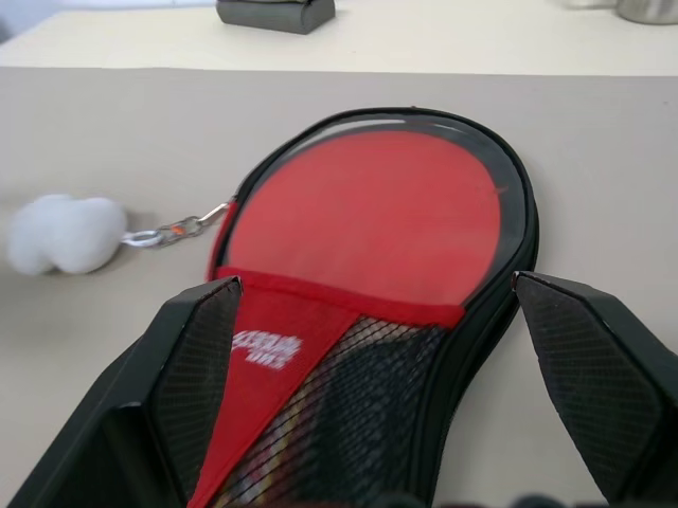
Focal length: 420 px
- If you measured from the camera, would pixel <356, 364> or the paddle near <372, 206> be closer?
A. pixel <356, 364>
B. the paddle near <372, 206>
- A.
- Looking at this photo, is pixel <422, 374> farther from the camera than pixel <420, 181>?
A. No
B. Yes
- A.
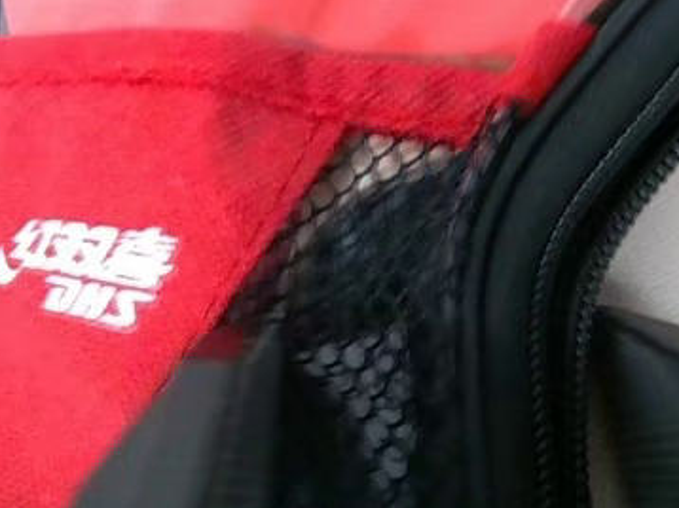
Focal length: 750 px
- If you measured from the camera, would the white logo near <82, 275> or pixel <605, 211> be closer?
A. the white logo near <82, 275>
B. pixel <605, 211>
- B.
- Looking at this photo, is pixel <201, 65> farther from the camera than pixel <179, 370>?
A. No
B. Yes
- B.
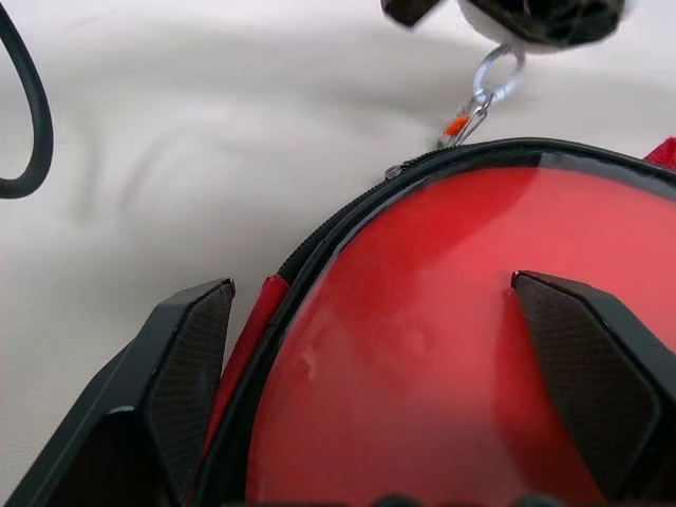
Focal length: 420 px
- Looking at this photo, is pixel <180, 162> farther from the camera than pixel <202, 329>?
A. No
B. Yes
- B.
